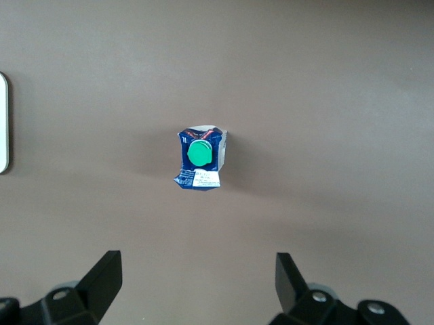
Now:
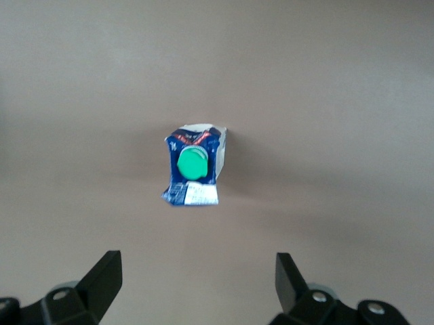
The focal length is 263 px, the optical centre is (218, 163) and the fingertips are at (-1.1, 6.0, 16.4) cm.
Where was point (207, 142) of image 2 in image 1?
[212, 137]
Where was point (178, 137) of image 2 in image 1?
[187, 133]
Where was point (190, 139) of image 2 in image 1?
[197, 136]
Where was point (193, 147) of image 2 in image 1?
[200, 141]
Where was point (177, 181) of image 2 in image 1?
[186, 168]
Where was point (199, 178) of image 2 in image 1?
[204, 165]
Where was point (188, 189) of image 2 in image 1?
[196, 175]
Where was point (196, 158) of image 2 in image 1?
[202, 149]
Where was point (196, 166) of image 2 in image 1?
[202, 155]
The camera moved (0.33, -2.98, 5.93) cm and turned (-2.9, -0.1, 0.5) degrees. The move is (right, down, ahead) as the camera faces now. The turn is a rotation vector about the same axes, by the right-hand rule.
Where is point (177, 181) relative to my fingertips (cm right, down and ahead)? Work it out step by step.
Match in image 1: (186, 168)
Lens distortion: small
Without the rotation = (186, 168) rotated by (2.9, 0.1, -0.5) degrees = (186, 155)
Shift in y = 155 - 181 = -26 px
Pixels from centre = 155 - 163 = -8 px
Depth = (focal length * move down - pixels from centre * move ahead) / shift = (263 * (-2.98) - (-8) * 5.93) / (-26) = (-783.74 - (-47.44)) / (-26) = -736.3 / (-26) = 28.3 cm
Right of the camera = (x - centre x) * depth / focal length = (177 - 218) * 28.3 / 263 = -4.4 cm
Down from the camera = (y - centre y) * depth / focal length = (181 - 163) * 28.3 / 263 = 1.9 cm
From the fingertips = (right, down, depth) - fingertips = (-4.4, 1.9, 28.3) - (-1.1, 6.0, 16.4) = (-3.3, -4.1, 11.9) cm
If I closed now, would that point be between the fingertips? no
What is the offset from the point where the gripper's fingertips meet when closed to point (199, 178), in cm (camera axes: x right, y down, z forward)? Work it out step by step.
Match in image 1: (204, 165)
Lens distortion: small
Without the rotation = (204, 165) rotated by (2.9, 0.1, -0.5) degrees = (204, 152)
Shift in y = 152 - 178 = -26 px
Pixels from centre = 152 - 163 = -11 px
Depth = (focal length * move down - pixels from centre * move ahead) / shift = (263 * (-2.98) - (-11) * 5.93) / (-26) = (-783.74 - (-65.23)) / (-26) = -718.51 / (-26) = 27.6 cm
Right of the camera = (x - centre x) * depth / focal length = (199 - 218) * 27.6 / 263 = -2.0 cm
Down from the camera = (y - centre y) * depth / focal length = (178 - 163) * 27.6 / 263 = 1.6 cm
From the fingertips = (right, down, depth) - fingertips = (-2.0, 1.6, 27.6) - (-1.1, 6.0, 16.4) = (-0.9, -4.4, 11.2) cm
If I closed now, would that point be between the fingertips? no
